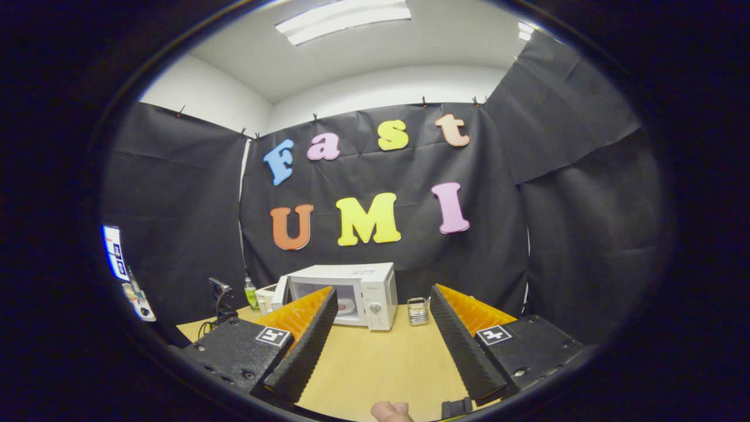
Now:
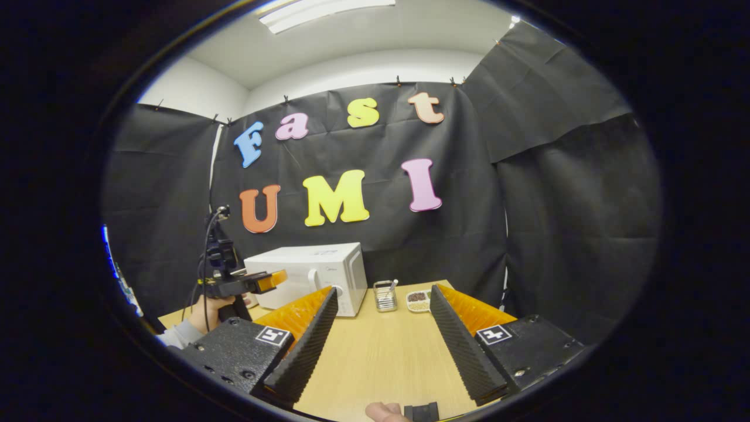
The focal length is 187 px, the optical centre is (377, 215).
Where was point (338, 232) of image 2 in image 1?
[371, 252]
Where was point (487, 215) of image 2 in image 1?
[510, 235]
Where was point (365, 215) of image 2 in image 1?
[397, 237]
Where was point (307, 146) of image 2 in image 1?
[339, 168]
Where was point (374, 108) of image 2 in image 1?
[403, 130]
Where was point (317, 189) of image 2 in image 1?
[350, 210]
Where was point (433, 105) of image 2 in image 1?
[459, 128]
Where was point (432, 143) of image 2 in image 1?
[459, 167]
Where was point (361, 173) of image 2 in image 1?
[393, 196]
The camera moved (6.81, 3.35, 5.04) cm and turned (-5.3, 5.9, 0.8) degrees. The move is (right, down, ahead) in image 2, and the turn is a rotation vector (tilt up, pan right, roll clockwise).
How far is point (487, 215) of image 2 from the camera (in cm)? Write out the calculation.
Match in image 1: (510, 235)
Lens distortion: too large to triangulate
Depth ~ 86.4 cm
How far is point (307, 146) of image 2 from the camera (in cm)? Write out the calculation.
Match in image 1: (339, 168)
Lens distortion: too large to triangulate
Depth ~ 97.5 cm
